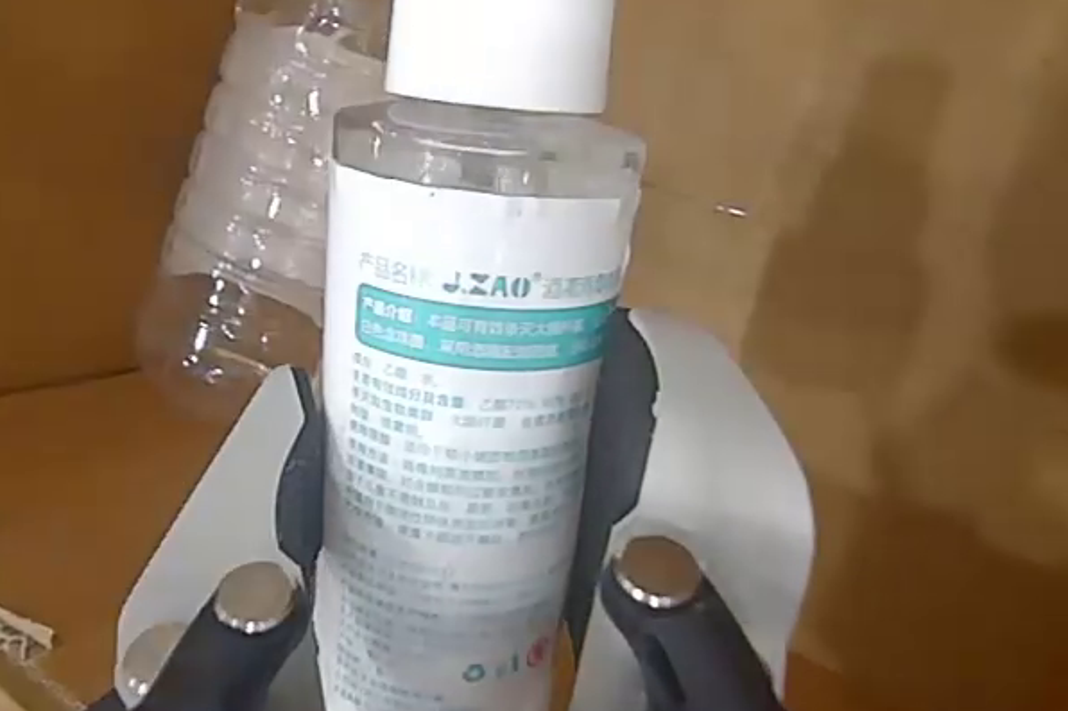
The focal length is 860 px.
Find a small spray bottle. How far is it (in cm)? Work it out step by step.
Pixel: (486, 194)
Opposite edges: (330, 203), (632, 223)
Apparent size = sqrt((632 - 330)^2 + (223 - 203)^2) = 303 px
Real size: about 3.8 cm
Depth = focal length * real size / apparent size = 860 * 3.8 / 303 = 10.8 cm
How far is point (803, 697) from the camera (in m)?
0.215
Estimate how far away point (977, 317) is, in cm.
19.9
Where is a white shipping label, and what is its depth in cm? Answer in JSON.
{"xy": [463, 305], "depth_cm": 10.3}
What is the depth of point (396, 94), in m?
0.106
